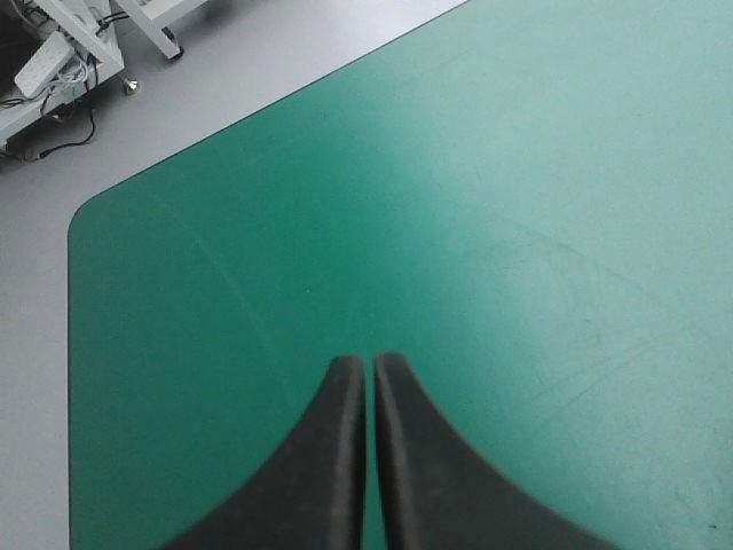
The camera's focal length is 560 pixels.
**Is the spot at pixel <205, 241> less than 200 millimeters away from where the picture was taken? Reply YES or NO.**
NO

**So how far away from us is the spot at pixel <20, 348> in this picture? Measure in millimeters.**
1733 millimeters

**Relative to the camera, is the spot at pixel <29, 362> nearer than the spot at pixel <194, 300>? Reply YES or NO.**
NO

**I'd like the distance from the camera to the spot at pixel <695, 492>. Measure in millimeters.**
288 millimeters

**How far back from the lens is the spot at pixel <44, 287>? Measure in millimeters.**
1821 millimeters

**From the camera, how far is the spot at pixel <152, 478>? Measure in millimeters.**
408 millimeters

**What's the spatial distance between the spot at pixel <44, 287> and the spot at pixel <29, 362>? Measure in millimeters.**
251 millimeters

